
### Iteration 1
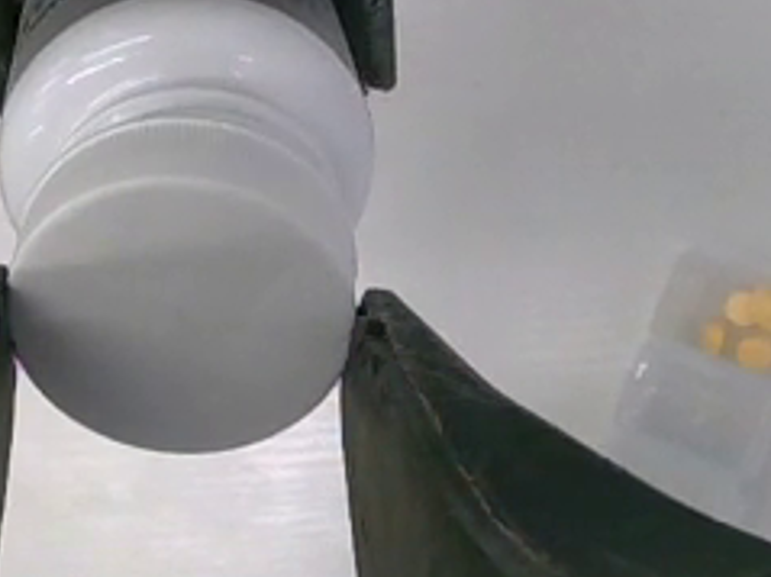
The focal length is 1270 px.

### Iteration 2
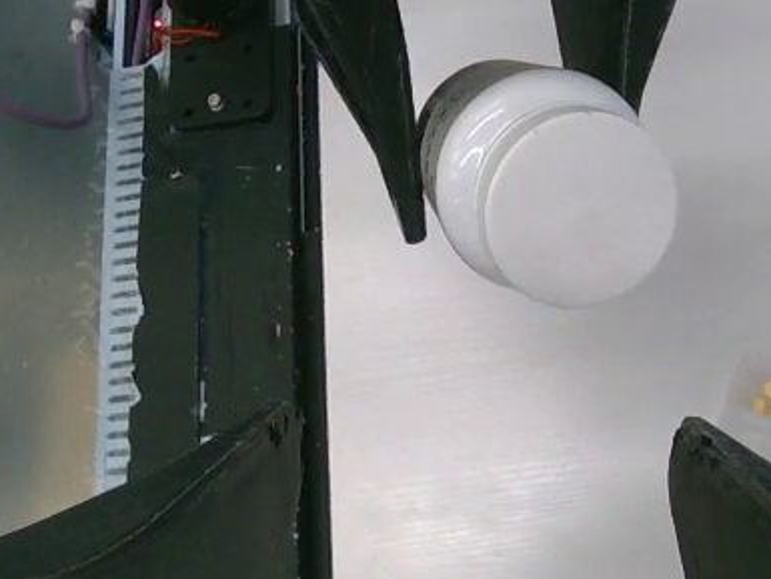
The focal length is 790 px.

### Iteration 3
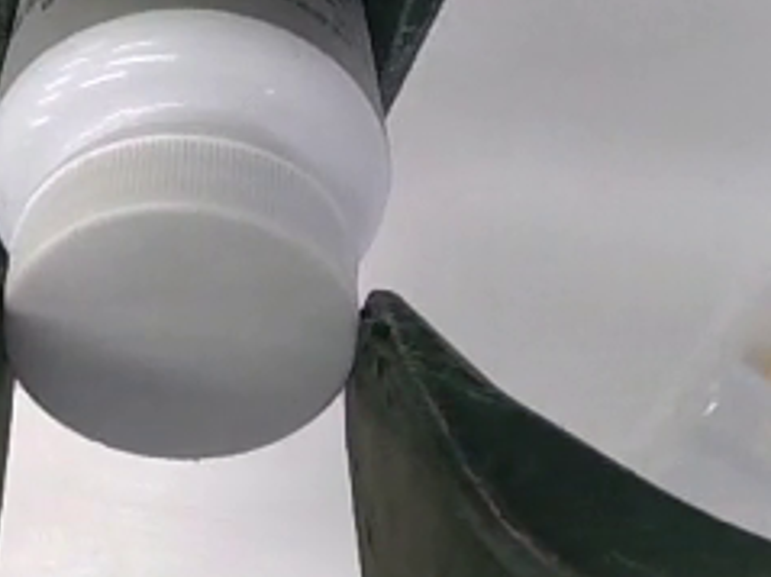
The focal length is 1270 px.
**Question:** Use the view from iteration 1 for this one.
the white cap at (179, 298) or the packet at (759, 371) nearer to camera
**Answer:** white cap

